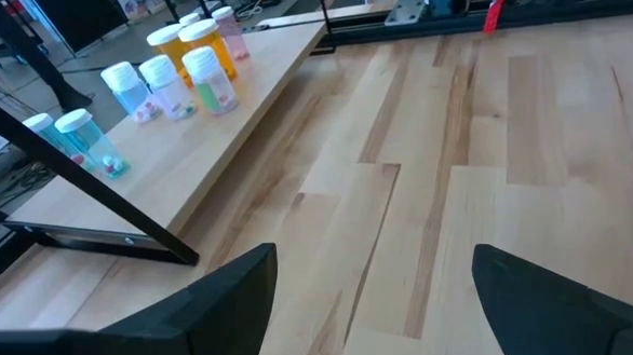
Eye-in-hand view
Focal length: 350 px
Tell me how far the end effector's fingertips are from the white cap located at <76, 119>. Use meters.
roughly 0.316 m
